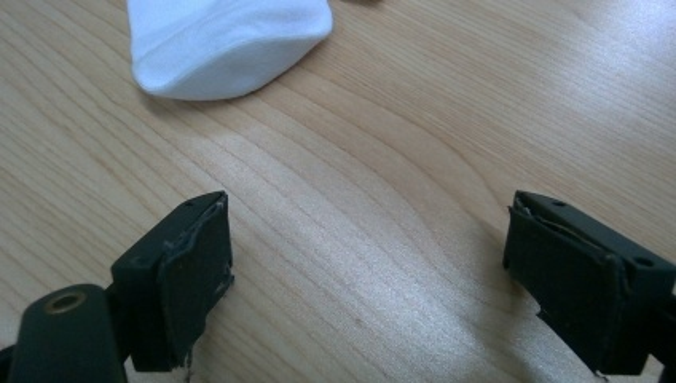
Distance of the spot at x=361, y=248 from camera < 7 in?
yes

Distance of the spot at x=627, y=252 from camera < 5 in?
yes

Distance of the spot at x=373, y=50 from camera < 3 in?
no

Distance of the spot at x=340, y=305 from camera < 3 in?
no

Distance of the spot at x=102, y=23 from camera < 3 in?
no

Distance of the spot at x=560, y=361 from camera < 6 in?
yes

